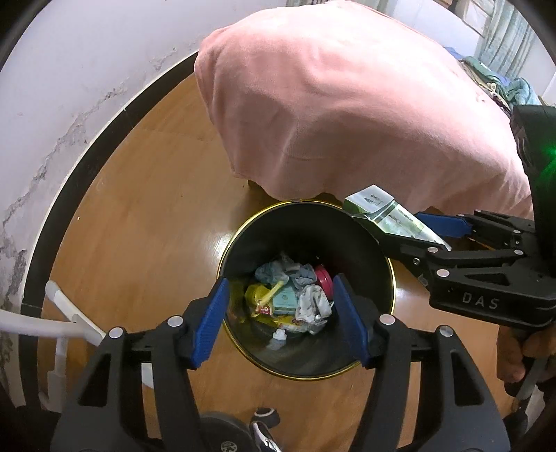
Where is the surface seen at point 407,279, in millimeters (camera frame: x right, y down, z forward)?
(361, 147, 506)

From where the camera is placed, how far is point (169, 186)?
0.56m

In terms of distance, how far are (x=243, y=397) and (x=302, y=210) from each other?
17.29 inches

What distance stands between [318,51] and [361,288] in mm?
375

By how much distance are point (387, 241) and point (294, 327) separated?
0.35 metres

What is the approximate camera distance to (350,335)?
0.08 metres

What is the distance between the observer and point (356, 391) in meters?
0.40

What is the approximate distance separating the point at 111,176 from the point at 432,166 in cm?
85.2

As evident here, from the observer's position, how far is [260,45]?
203 mm

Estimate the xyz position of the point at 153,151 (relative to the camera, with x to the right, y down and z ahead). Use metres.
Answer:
(-0.426, -0.256, 0.608)

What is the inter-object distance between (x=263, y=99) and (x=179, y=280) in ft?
1.41

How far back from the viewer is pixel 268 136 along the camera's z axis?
28.6 centimetres

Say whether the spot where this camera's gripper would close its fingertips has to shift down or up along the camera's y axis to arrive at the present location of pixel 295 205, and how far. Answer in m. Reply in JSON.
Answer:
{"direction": "up", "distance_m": 0.064}

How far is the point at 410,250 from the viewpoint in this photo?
4.71 inches

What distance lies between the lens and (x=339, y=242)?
36.0cm

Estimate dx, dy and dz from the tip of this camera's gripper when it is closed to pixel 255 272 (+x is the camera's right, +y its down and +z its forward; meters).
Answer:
(-0.050, 0.069, 0.337)

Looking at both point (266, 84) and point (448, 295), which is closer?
point (448, 295)

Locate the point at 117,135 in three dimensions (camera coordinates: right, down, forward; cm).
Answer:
(-61.1, -34.6, 58.7)

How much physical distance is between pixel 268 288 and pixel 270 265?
0.172 feet

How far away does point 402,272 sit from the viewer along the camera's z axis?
20.18 inches

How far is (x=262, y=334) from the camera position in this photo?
1.368 feet

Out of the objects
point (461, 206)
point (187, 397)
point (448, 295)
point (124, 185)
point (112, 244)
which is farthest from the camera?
point (124, 185)

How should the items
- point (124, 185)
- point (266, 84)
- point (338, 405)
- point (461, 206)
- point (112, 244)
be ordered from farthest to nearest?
point (124, 185) > point (112, 244) > point (338, 405) > point (461, 206) > point (266, 84)

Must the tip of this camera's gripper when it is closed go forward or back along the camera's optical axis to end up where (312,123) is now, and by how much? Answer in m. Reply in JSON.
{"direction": "forward", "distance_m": 0.098}

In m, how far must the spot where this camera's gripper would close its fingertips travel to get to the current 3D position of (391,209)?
0.11

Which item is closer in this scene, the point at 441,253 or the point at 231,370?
the point at 441,253

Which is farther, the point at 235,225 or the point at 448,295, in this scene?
the point at 235,225
